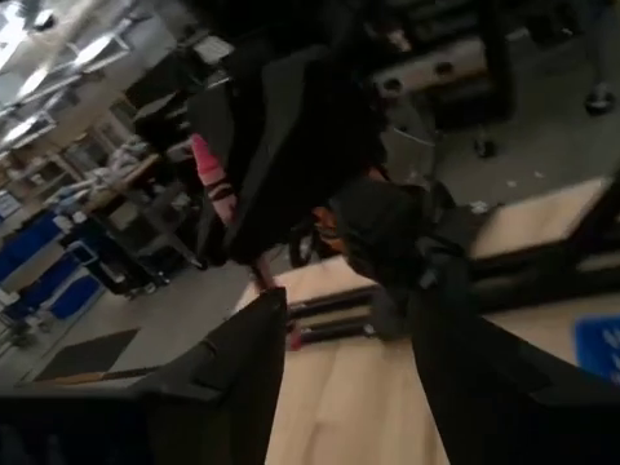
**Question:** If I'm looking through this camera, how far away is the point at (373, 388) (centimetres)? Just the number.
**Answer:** 45.7

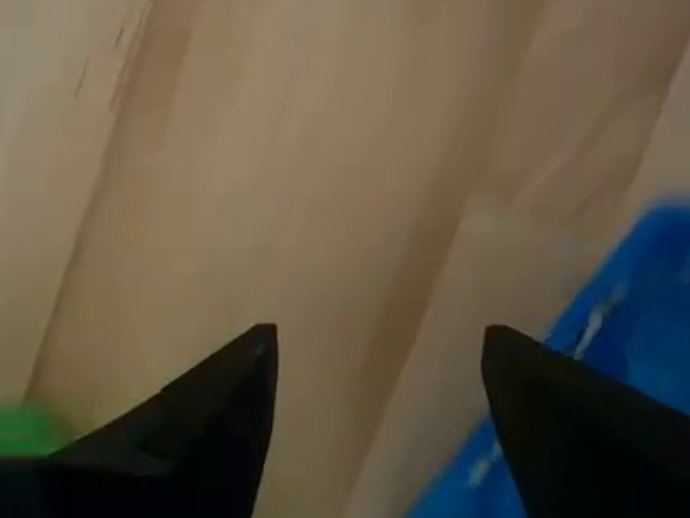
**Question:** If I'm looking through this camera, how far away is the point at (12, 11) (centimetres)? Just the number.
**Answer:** 22.3

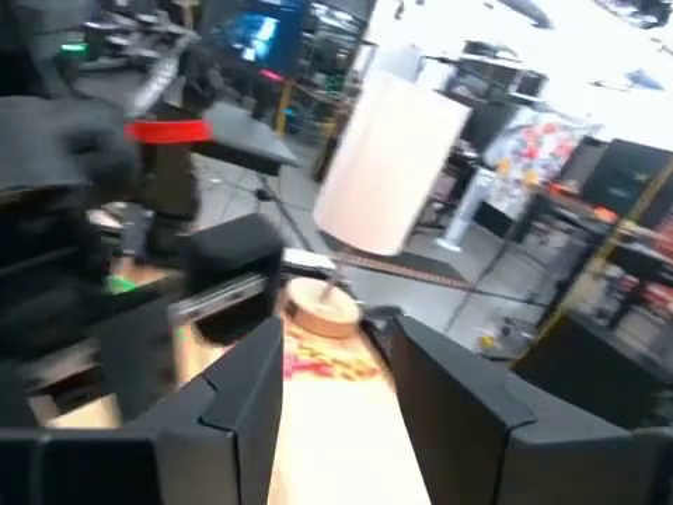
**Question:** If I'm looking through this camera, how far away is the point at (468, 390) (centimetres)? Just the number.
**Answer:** 7.0

